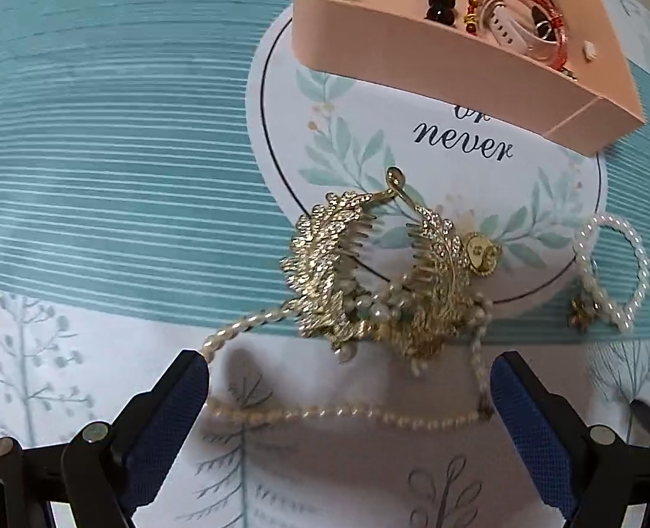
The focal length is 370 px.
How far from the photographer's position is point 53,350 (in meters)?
0.12

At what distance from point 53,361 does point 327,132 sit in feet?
0.50

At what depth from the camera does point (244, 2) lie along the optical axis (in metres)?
0.16

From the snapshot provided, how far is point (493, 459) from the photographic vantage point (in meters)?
0.14

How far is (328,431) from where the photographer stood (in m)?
0.13

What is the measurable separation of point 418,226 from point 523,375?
0.254 ft

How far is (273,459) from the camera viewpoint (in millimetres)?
130

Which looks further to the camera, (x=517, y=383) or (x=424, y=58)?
(x=424, y=58)

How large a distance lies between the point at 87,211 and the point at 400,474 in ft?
0.56

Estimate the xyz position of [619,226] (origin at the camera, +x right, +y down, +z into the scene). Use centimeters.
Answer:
(16.8, -2.1, 16.5)

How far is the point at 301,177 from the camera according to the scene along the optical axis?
148 millimetres

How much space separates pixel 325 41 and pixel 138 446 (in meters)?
0.15

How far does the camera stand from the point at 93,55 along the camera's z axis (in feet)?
0.47

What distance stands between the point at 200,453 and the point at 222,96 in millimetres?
148

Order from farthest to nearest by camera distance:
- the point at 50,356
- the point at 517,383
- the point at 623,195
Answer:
1. the point at 623,195
2. the point at 50,356
3. the point at 517,383

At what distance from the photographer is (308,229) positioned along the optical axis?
144mm

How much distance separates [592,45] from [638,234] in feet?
0.39

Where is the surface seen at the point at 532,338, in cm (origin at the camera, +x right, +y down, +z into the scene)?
(9.5, 3.5, 15.1)

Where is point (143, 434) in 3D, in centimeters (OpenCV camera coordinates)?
(-4.2, 3.9, 7.3)

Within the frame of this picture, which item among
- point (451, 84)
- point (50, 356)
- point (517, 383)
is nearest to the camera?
point (517, 383)

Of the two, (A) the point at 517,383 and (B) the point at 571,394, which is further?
(B) the point at 571,394

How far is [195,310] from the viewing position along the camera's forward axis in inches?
5.30

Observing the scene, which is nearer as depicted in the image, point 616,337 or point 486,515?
point 486,515
